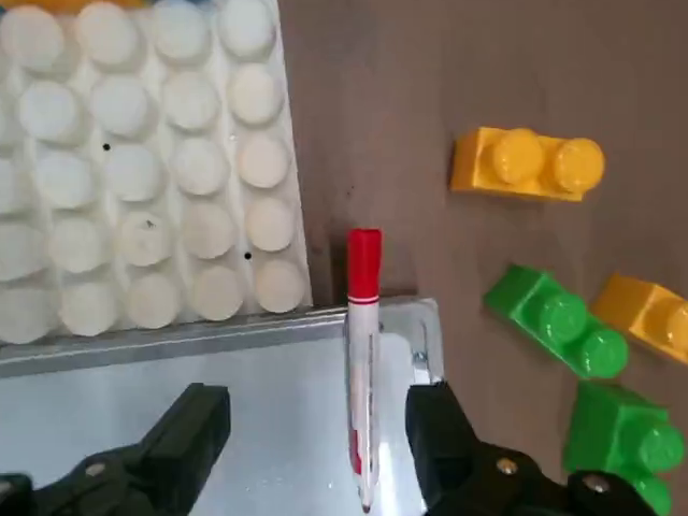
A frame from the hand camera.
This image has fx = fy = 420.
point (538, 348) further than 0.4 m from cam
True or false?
False.
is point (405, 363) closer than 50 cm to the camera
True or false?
True.
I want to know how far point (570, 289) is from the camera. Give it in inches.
Around 10.5 in.
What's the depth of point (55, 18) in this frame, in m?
Around 0.185 m.
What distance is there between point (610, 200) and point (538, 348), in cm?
Around 10.5 cm.
